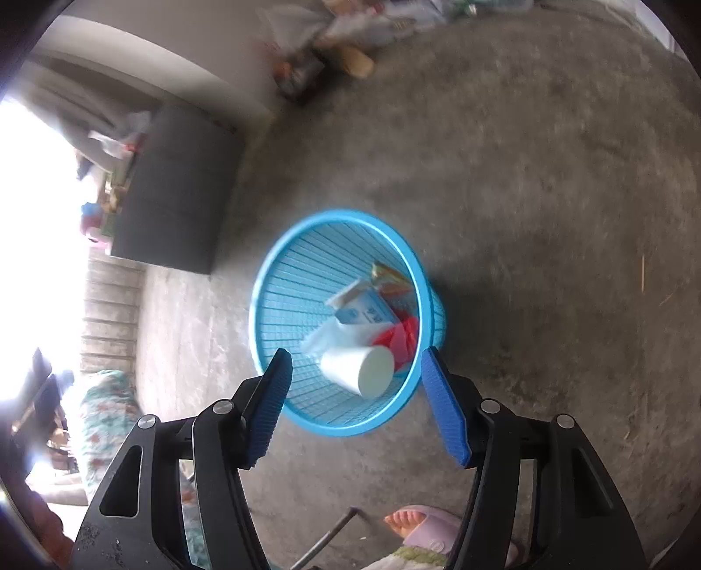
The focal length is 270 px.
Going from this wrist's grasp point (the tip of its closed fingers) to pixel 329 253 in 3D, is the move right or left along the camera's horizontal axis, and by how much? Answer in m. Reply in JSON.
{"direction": "left", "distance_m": 0.048}

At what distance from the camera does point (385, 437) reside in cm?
46.5

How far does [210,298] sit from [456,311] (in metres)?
0.847

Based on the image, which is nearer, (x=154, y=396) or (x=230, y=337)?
(x=230, y=337)

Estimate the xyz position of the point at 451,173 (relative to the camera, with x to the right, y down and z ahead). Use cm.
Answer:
(17.7, -22.2, 46.3)

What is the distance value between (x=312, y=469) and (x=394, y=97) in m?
0.961

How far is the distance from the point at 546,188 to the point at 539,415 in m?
0.380

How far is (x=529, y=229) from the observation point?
1.227 ft

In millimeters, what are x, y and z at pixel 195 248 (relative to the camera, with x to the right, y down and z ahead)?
(-589, -146, 826)

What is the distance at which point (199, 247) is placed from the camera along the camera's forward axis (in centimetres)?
83.8

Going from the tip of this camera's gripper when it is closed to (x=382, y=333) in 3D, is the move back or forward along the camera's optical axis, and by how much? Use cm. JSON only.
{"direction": "forward", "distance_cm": 26.7}

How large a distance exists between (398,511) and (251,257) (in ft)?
2.494

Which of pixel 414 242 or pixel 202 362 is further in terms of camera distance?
pixel 202 362

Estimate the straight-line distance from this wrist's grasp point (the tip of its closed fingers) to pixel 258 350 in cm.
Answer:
26.5

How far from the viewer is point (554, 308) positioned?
0.340m

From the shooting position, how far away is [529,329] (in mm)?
361

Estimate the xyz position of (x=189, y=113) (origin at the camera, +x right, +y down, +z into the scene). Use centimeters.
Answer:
(-62.3, -64.5, 68.0)

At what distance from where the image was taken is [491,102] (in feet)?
1.385

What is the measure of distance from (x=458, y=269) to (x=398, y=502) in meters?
0.482

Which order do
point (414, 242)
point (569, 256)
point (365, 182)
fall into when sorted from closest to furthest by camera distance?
point (569, 256), point (414, 242), point (365, 182)

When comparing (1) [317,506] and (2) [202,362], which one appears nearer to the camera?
(1) [317,506]

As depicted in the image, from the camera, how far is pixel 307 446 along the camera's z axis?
0.561 m

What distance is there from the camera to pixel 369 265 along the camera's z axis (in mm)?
422

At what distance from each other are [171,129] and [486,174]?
3.221 ft

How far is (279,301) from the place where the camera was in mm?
401

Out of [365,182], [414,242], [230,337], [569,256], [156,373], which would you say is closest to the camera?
[569,256]

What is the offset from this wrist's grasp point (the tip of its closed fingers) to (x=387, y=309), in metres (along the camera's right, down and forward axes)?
(0.041, -0.006, 0.280)
